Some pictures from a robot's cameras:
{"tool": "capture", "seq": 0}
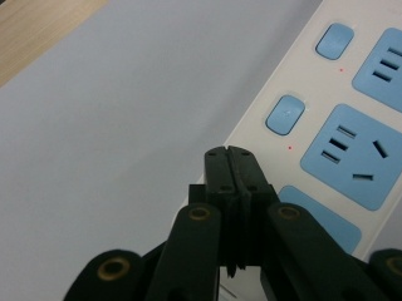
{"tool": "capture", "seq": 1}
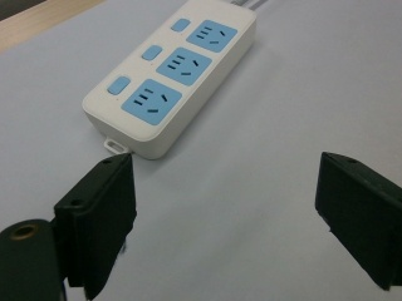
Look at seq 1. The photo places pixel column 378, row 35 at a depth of 28 centimetres.
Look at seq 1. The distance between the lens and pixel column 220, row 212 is 19 centimetres.
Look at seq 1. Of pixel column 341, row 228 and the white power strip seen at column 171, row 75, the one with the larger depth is the white power strip seen at column 171, row 75.
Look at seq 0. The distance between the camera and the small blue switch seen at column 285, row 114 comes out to 12 centimetres.
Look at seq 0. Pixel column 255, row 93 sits 16 centimetres from the camera.
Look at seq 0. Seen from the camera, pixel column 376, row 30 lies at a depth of 12 centimetres.
